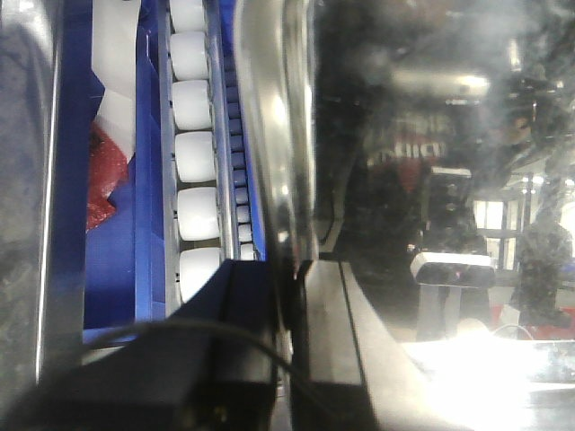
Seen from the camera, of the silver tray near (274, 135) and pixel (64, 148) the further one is pixel (64, 148).
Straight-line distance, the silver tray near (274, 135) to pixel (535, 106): 11.1 centimetres.
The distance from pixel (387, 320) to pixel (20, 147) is 20.8 centimetres.
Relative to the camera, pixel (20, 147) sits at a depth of 24.2 centimetres.
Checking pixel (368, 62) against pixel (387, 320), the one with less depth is pixel (368, 62).
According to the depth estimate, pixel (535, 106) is 16.5 centimetres from the camera.
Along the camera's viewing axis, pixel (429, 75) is 15.4 centimetres out.
